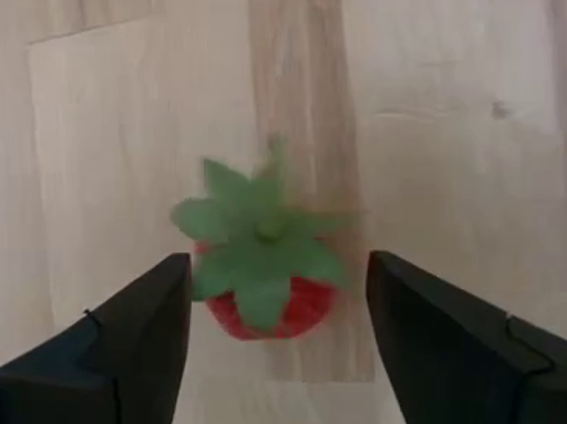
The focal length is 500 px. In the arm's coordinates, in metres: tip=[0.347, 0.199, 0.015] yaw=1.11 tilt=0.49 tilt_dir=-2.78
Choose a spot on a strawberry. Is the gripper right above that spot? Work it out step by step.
Strawberry: pixel (259, 277)
Going straight down, the gripper lands at: (281, 269)
Error right in the image ≈ -0.005 m
Error up in the image ≈ -0.001 m
Image right, in the arm's axes = (cos(yaw), sin(yaw)) = (cos(1.11), sin(1.11)) = (0.445, 0.896)
Image up, in the arm's axes = (-sin(yaw), cos(yaw)) = (-0.896, 0.445)
Move = error right × image right + error up × image up = -0.005 × (0.445, 0.896) + (-0.001) × (-0.896, 0.445) = (-0.001, -0.005) m
Goal = tip + move = (0.347, 0.199) + (-0.001, -0.005) = (0.346, 0.194) m
Distance to move = √((-0.001)² + (-0.005)²) = 0.005 m
Lined up (within 0.02 m)? 0.005 < 0.02, so yes
